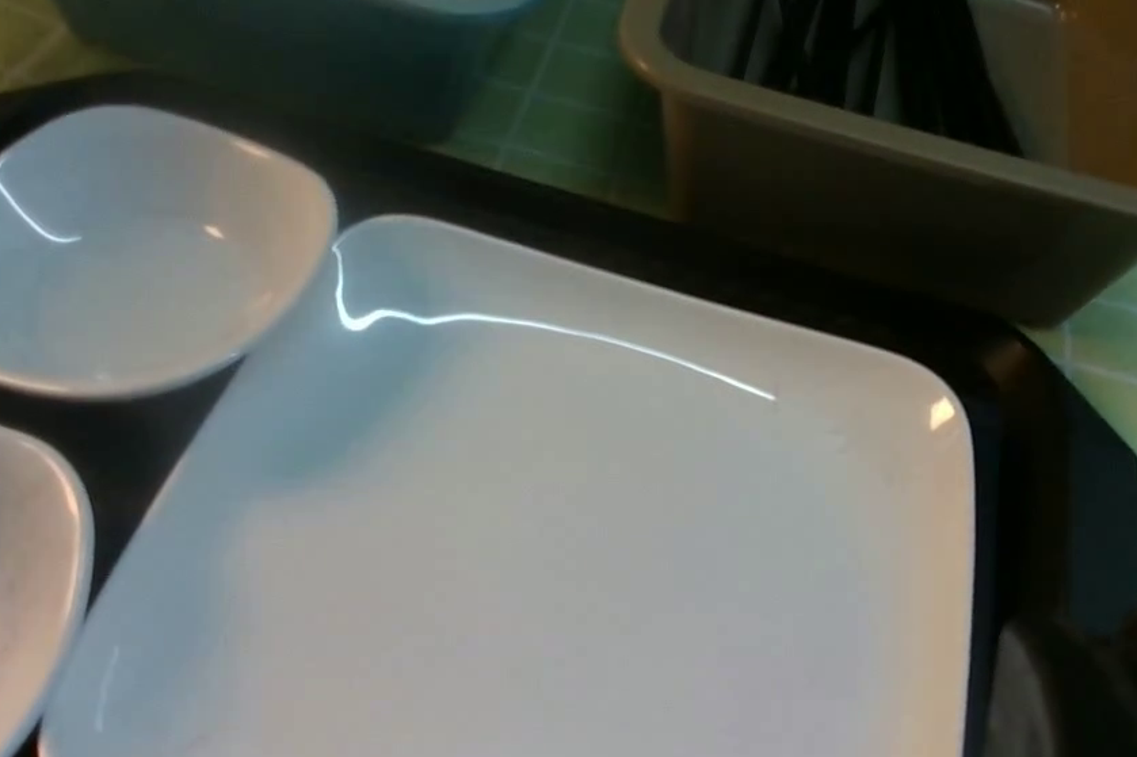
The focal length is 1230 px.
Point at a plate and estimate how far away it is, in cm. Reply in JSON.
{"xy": [537, 603], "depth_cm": 37.3}
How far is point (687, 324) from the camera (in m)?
0.441
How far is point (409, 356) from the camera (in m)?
0.424
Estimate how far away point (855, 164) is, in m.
0.423
